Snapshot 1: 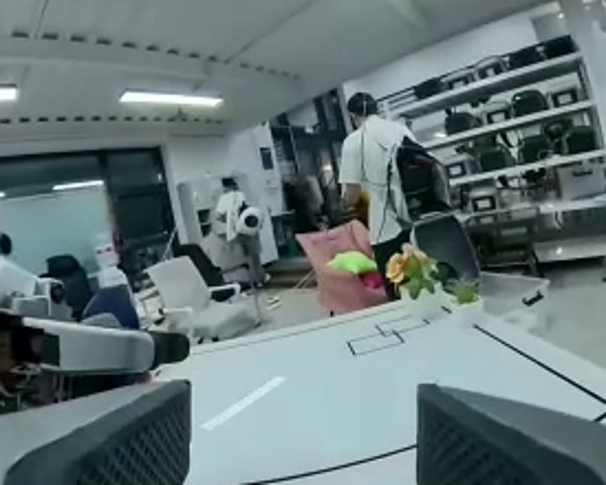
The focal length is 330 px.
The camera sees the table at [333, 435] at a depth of 0.39 meters.
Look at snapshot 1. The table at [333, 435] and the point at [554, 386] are 0.29 meters apart.
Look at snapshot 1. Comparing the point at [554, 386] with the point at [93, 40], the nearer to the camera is the point at [554, 386].
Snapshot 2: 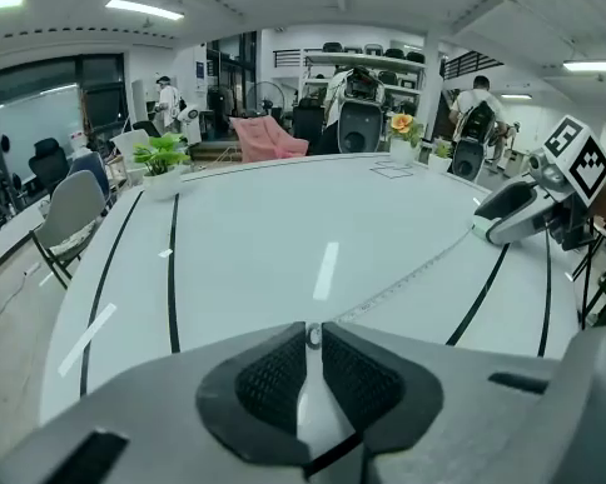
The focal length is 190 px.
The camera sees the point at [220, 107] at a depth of 4.63 meters.
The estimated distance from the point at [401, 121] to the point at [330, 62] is 3.47 meters.
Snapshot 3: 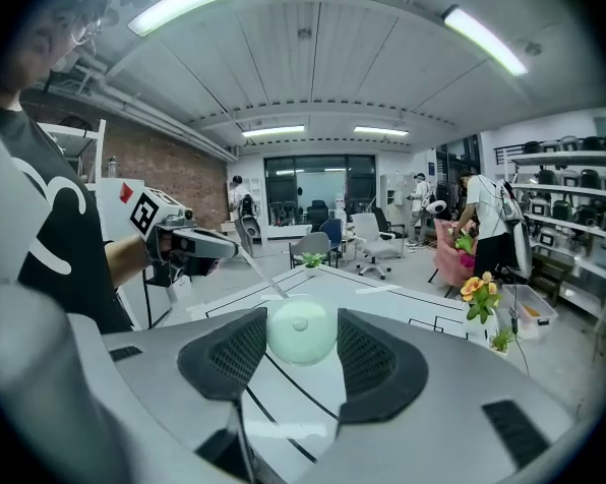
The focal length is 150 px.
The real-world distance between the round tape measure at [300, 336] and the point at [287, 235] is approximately 4.68 meters.
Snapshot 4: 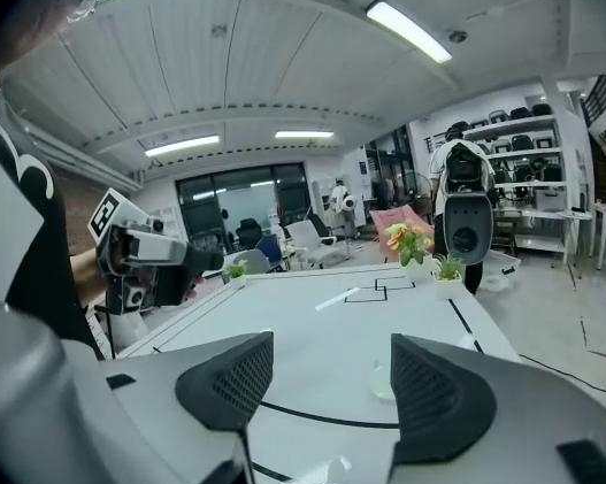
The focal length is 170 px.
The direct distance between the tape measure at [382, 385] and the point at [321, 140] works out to 5.22 meters.
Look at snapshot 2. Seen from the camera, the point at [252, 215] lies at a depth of 0.24 meters.
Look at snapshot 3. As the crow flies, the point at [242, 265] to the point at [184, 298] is 1.34 meters.
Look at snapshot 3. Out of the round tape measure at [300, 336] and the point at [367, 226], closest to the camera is the round tape measure at [300, 336].
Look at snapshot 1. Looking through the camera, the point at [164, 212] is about 4.75 meters away.
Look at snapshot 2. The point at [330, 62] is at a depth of 2.48 meters.
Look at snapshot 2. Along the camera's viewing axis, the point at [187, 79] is 3.46 meters out.
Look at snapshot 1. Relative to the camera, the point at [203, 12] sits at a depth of 2.47 meters.
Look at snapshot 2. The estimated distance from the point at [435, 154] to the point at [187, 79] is 5.96 meters.
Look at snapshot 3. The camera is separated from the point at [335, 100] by 2.07 meters.
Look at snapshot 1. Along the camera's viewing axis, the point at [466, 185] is 3.30 meters out.
